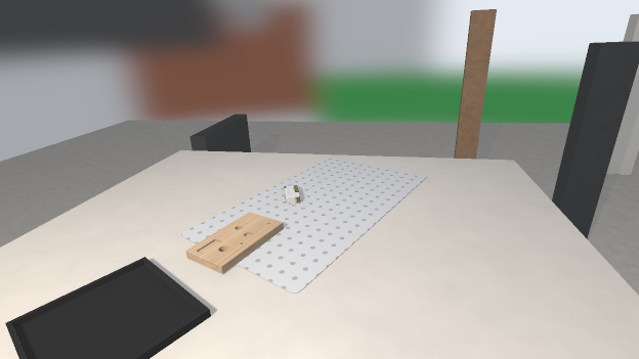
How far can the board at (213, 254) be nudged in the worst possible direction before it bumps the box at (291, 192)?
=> 9.8 centimeters
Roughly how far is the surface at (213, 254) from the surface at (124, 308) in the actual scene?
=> 16.3 centimeters
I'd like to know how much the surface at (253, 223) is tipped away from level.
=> 0°
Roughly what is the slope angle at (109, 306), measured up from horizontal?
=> 0°
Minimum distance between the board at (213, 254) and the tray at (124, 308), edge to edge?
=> 5.6 centimeters
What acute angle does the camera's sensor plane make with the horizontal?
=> 67°
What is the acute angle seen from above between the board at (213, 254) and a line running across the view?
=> 58°
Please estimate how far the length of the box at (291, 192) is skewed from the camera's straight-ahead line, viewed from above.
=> 8°
